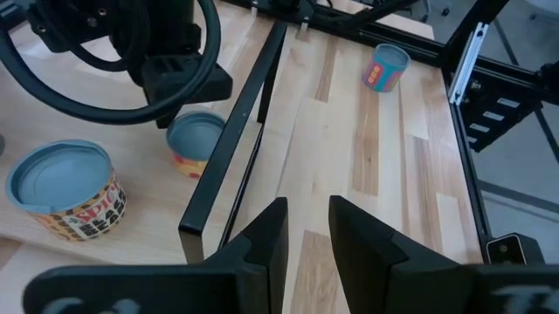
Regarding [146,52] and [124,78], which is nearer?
[146,52]

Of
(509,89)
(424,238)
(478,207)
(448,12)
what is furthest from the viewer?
(448,12)

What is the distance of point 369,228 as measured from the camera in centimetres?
7.6

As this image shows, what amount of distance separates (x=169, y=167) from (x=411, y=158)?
346mm

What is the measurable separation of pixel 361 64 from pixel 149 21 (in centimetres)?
43.8

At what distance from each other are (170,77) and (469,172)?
0.45m

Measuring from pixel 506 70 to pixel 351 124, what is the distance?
440 millimetres

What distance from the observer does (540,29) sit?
8.552 feet

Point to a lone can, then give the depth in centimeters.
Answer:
[386,66], 47.2 centimeters

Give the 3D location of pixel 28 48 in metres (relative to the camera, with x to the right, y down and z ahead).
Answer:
(-0.369, -0.162, 0.407)

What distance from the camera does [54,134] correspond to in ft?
0.95

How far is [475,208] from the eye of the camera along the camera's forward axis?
0.40 meters

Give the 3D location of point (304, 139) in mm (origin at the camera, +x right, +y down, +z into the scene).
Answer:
(32, -29, 411)

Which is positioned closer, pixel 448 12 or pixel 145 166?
pixel 145 166

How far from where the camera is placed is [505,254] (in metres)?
0.33

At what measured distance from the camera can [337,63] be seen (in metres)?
0.54

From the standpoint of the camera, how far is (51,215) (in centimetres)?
19.2

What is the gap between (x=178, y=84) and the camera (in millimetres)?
181
